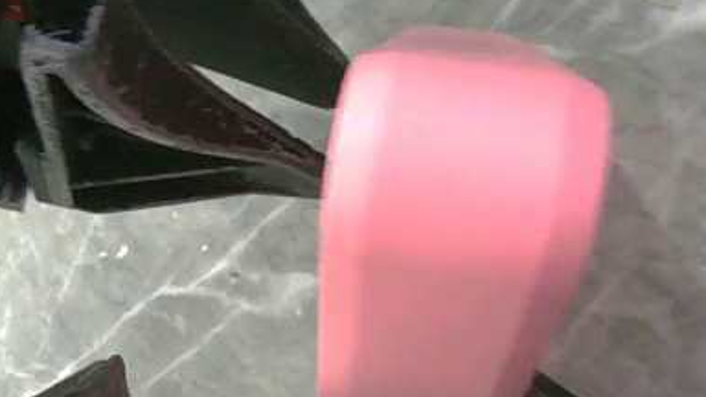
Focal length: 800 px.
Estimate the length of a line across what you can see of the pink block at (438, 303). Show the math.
Real size ≈ 3.0 cm
Edges: (320, 280), (556, 327)
Size in pixels = sqrt((556 - 320)^2 + (327 - 280)^2) = 241 px
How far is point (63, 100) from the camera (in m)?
0.151
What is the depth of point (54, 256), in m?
0.350
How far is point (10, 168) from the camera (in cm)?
19.2
